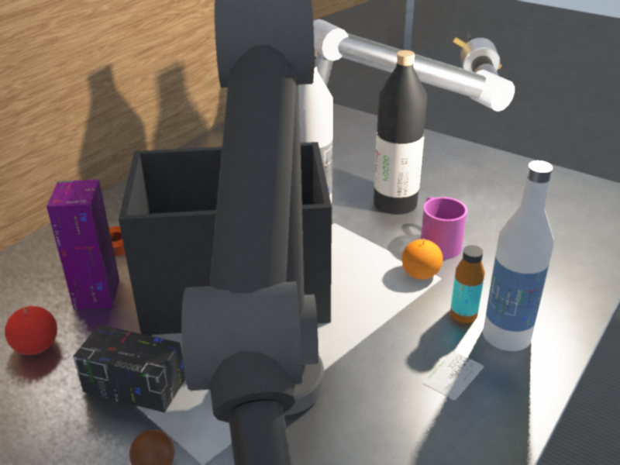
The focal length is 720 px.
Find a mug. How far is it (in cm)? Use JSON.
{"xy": [444, 229], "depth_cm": 124.8}
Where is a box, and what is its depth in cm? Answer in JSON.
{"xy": [84, 243], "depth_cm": 110.8}
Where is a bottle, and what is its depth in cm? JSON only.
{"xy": [399, 139], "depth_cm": 131.0}
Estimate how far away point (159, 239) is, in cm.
102.5
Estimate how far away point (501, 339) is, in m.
1.09
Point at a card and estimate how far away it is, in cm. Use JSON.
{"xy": [453, 375], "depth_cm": 105.2}
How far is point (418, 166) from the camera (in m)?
1.36
